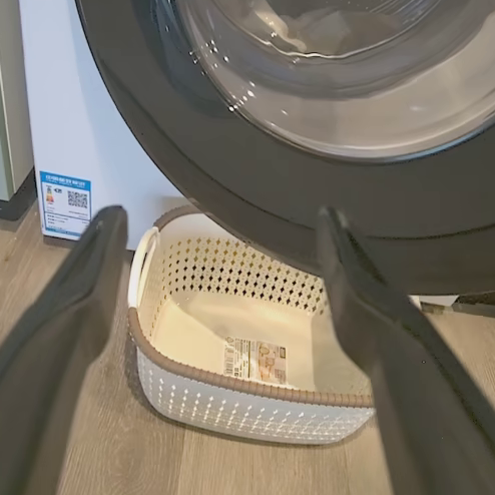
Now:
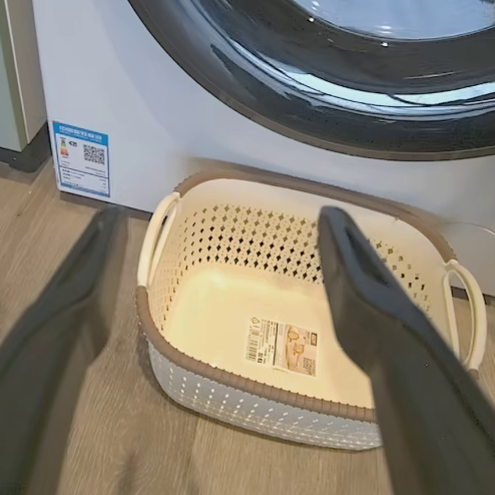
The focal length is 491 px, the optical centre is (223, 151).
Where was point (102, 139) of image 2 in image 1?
[85, 185]
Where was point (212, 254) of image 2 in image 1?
[188, 283]
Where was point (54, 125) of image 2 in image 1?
[41, 175]
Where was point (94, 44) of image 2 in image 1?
[81, 103]
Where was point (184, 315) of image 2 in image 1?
[167, 336]
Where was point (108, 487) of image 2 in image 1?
out of view
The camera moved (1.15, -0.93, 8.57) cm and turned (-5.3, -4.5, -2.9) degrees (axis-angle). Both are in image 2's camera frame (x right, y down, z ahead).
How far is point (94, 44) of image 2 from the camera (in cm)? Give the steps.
In image 1: (81, 103)
Lens distortion: small
With the camera's turn undone = (81, 103) rotated by (5.3, 4.5, 2.9) degrees = (124, 52)
Parallax in x = 124 - 94 = 30 px
Pixels from centre = 124 - 223 = -99 px
Depth = (focal length · move right - pixels from centre · move ahead) / parallax = (491 · 1.15 - (-99) · 8.57) / 30 = (564.65 - (-848.43)) / 30 = 1413.08 / 30 = 47.1 cm
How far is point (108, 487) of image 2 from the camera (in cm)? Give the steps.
In image 1: out of view, so can't triangulate
Estimated depth ≈ 43.4 cm
